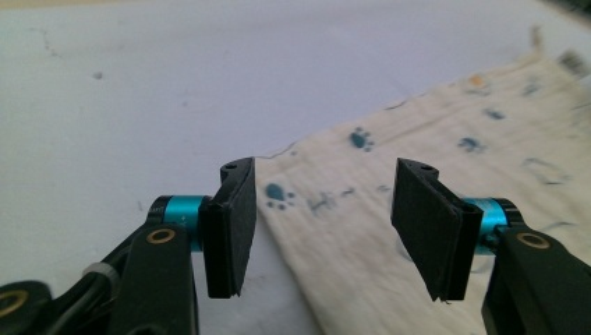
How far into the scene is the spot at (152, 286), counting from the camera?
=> 5.3cm
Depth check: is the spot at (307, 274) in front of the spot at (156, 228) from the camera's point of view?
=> Nope
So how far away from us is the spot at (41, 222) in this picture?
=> 12.6cm
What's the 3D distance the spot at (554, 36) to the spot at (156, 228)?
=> 46.9cm
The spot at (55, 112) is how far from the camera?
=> 16.4cm
